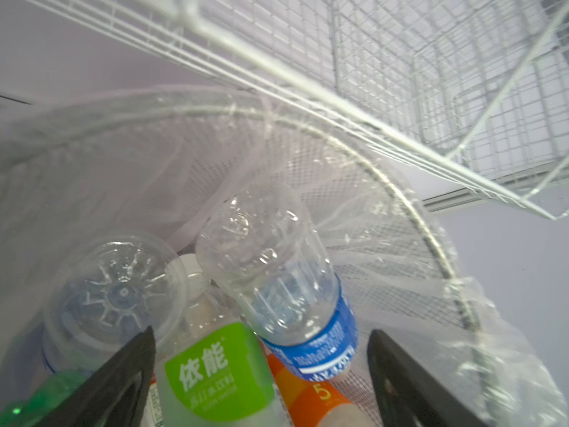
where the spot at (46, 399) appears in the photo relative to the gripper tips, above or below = below
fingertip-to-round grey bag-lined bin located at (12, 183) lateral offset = 6 centimeters to the left
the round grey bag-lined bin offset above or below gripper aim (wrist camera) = 7 centimeters up
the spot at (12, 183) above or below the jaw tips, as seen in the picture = above
